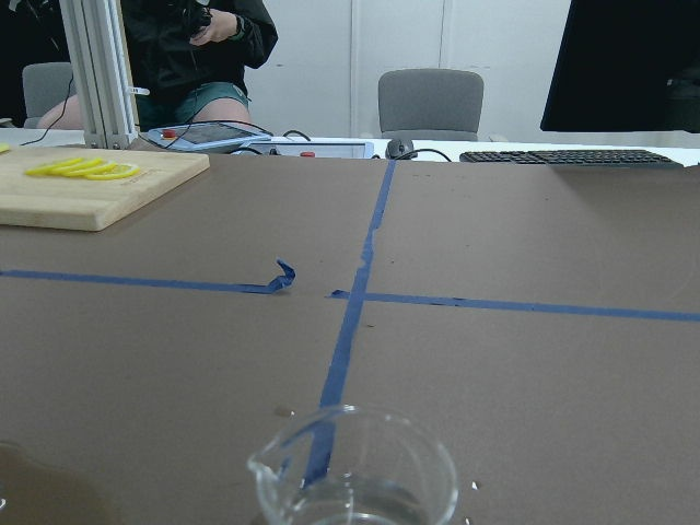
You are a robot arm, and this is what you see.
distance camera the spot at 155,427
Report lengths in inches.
I'd say 9 in.
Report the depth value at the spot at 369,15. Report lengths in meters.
Around 2.36 m.
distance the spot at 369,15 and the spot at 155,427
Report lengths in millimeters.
I get 2464 mm.
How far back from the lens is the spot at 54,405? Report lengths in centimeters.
About 24 cm.
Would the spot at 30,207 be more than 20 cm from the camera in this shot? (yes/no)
Yes.
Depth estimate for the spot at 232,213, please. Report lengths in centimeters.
Somewhere near 49 cm.
